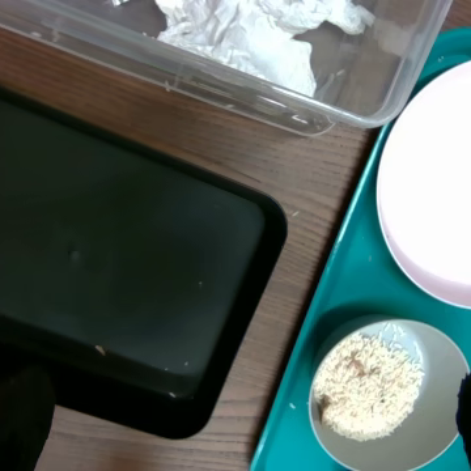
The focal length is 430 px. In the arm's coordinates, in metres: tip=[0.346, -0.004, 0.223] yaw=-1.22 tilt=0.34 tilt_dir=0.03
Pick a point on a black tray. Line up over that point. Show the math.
Black tray: at (49, 249)
Going straight down, the gripper lands at: (223, 240)
Offset right in the image: about -0.127 m
Offset up in the image: about -0.007 m
Image right, in the arm's axes = (cos(yaw), sin(yaw)) = (cos(-1.22), sin(-1.22)) = (0.344, -0.939)
Image up, in the arm's axes = (-sin(yaw), cos(yaw)) = (0.939, 0.344)
Move = offset right * image right + offset up * image up = -0.127 * (0.344, -0.939) + (-0.007) * (0.939, 0.344) = (-0.050, 0.117) m
Target = tip + move = (0.346, -0.004) + (-0.050, 0.117) = (0.296, 0.113) m
Distance to move = sqrt((-0.050)^2 + 0.117^2) = 0.127 m
Lined up to begin with (within 0.02 m)? 0.127 >= 0.02, so no
